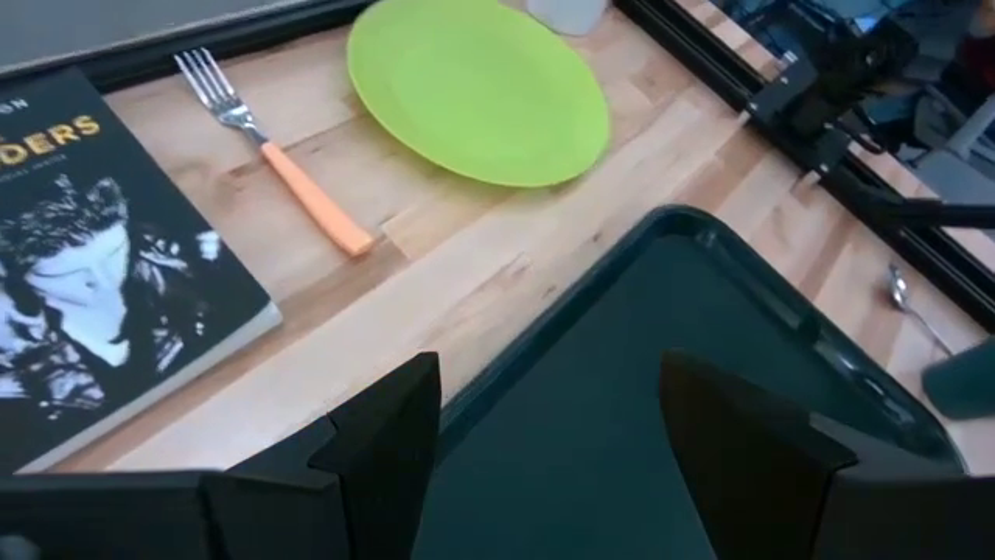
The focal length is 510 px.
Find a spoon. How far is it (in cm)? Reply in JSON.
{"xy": [896, 280], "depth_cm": 56.1}
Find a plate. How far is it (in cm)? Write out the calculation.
Pixel: (474, 84)
Edge pixels: (351, 33), (607, 143)
Apparent size = sqrt((607 - 351)^2 + (143 - 33)^2) = 279 px
Actual size: about 25.6 cm
Distance = focal length * actual size / apparent size = 510 * 25.6 / 279 = 46.8 cm
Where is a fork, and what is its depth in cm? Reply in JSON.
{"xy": [219, 98], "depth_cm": 38.4}
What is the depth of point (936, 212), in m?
0.561
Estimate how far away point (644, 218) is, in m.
0.461
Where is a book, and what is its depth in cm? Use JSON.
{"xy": [132, 301], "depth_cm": 27.9}
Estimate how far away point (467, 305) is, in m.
0.370
